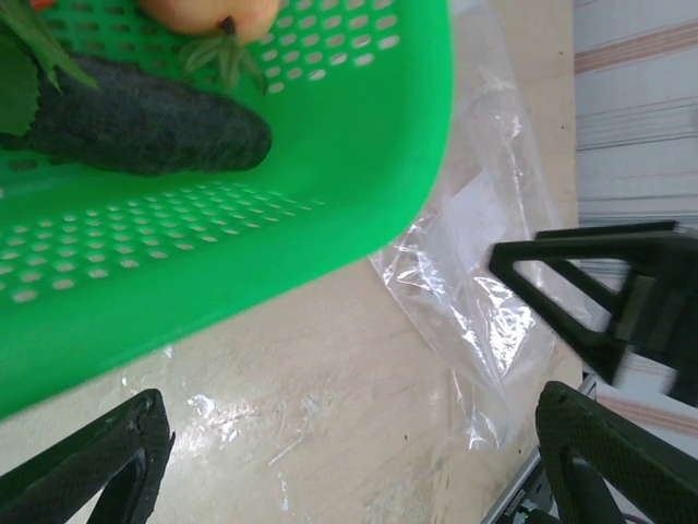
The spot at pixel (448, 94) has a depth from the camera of 7 inches.
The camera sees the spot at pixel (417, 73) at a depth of 6 inches.
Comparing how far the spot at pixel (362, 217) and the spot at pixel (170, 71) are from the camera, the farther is the spot at pixel (170, 71).
